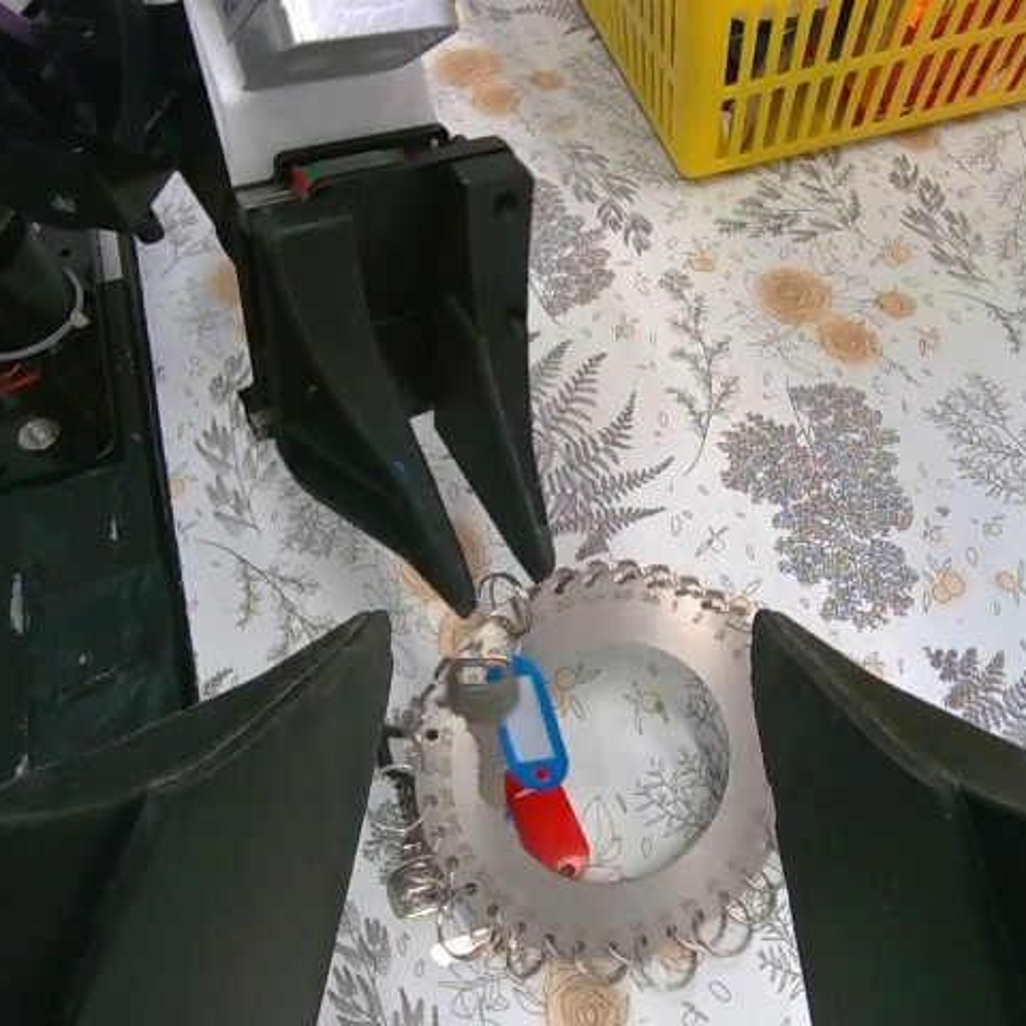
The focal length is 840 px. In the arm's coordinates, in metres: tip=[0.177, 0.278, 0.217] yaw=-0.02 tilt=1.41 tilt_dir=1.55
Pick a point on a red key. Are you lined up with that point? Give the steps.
Red key: pixel (548, 828)
Spot straight below the gripper: (581, 829)
Error right in the image ≈ -0.012 m
Error up in the image ≈ 0.000 m
Image right, in the arm's axes = (cos(yaw), sin(yaw)) = (cos(-0.02), sin(-0.02)) = (1.000, -0.020)
Image up, in the arm's axes = (-sin(yaw), cos(yaw)) = (0.020, 1.000)
Move = error right × image right + error up × image up = -0.012 × (1.000, -0.020) + 0.000 × (0.020, 1.000) = (-0.012, 0.000) m
Target = tip + move = (0.177, 0.278) + (-0.012, 0.000) = (0.165, 0.278) m
Distance to move = √((-0.012)² + 0.000²) = 0.012 m
Lined up (within 0.02 m)? 0.012 < 0.02, so yes
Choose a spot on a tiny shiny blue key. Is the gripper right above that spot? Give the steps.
Tiny shiny blue key: pixel (529, 732)
Spot straight below the gripper: (581, 829)
Error right in the image ≈ -0.018 m
Error up in the image ≈ 0.027 m
Image right, in the arm's axes = (cos(yaw), sin(yaw)) = (cos(-0.02), sin(-0.02)) = (1.000, -0.020)
Image up, in the arm's axes = (-sin(yaw), cos(yaw)) = (0.020, 1.000)
Move = error right × image right + error up × image up = -0.018 × (1.000, -0.020) + 0.027 × (0.020, 1.000) = (-0.017, 0.027) m
Target = tip + move = (0.177, 0.278) + (-0.017, 0.027) = (0.160, 0.305) m
Distance to move = √((-0.017)² + 0.027²) = 0.032 m
Lined up (within 0.02 m)? 0.032 ≥ 0.02, so no
